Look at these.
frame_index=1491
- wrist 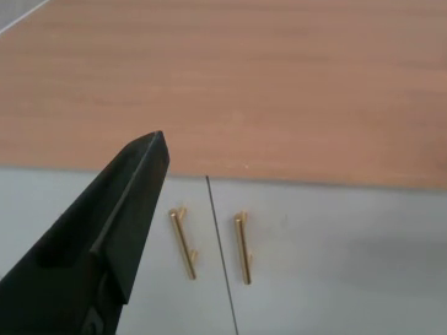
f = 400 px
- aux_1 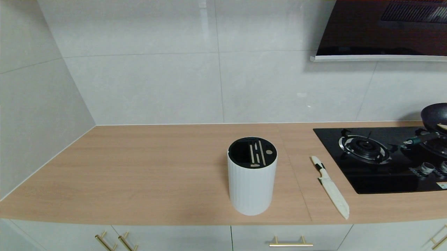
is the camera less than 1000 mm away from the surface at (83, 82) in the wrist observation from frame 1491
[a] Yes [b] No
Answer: [a]
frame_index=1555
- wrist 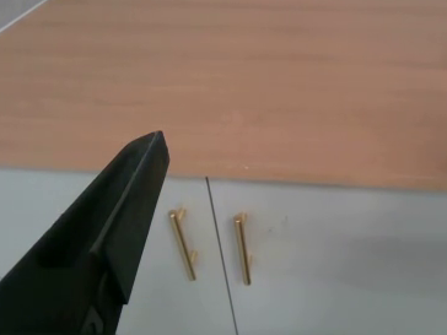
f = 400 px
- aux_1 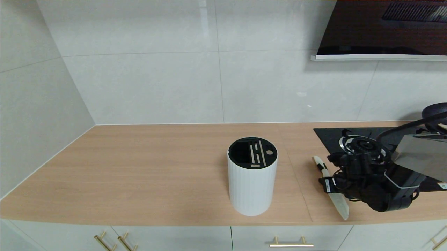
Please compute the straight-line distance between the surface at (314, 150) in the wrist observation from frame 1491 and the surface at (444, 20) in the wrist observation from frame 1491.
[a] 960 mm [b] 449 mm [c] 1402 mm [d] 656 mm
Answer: [b]
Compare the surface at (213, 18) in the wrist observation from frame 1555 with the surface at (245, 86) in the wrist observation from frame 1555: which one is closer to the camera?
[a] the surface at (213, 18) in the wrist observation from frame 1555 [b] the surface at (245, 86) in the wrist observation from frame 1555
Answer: [b]
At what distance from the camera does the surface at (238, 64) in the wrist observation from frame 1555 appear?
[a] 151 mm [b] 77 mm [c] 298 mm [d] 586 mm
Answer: [d]
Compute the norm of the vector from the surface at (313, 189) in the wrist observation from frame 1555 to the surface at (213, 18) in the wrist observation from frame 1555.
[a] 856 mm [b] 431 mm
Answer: [b]
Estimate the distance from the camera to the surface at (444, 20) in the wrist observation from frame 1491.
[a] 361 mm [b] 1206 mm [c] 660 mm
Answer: [c]
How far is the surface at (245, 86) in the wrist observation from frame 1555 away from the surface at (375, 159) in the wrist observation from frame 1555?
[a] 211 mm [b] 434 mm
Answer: [a]
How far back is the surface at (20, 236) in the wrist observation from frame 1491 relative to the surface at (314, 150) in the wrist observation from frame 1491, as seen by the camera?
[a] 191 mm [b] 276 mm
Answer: [a]
